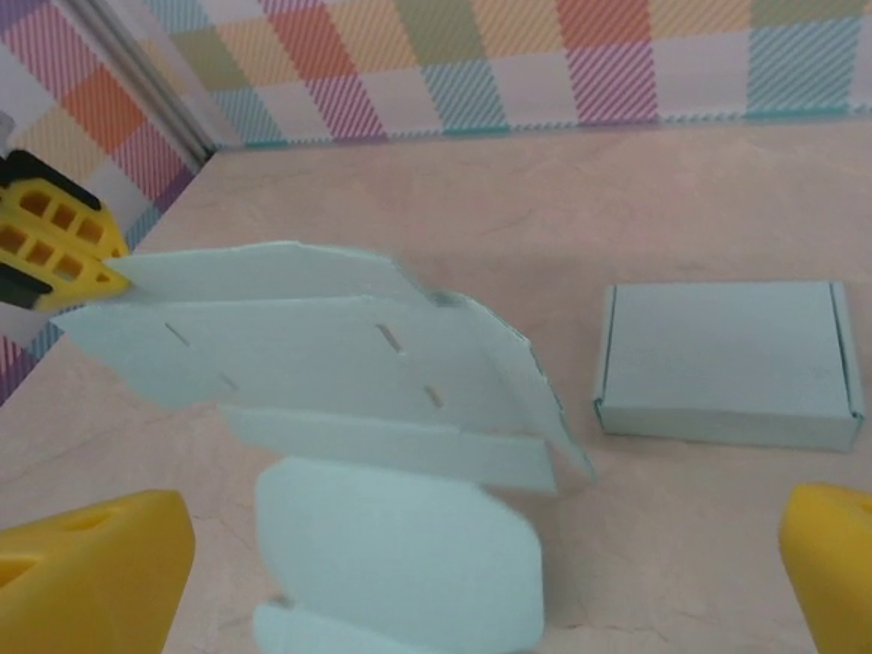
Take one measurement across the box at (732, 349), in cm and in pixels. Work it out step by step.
Real size ≈ 10.9 cm
Opposite edges: (727, 442), (736, 283)
Size in pixels = sqrt((736 - 727)^2 + (442 - 283)^2) = 159 px
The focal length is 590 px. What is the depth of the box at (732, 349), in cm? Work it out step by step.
Depth = focal length * real size / size in pixels = 590 * 10.9 / 159 = 40.4 cm
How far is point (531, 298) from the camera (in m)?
0.514
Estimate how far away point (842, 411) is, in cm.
33.5
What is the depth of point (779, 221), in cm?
48.6
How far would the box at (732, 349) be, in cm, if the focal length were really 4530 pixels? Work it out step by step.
Depth = focal length * real size / size in pixels = 4530 * 10.9 / 159 = 310.5 cm
